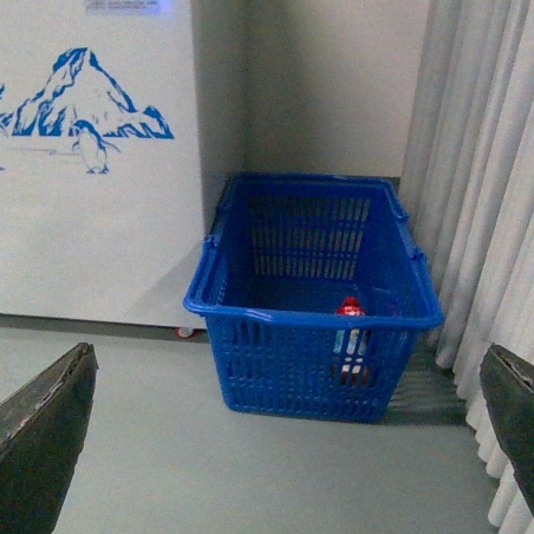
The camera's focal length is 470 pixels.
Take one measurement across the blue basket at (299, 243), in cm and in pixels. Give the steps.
Actual size: about 32.9 cm
Edge pixels: (189, 288), (437, 304)
Size in pixels = sqrt((437 - 189)^2 + (304 - 288)^2) = 249 px
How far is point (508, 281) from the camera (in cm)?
63.7
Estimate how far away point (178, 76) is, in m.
0.622
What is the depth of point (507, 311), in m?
0.637
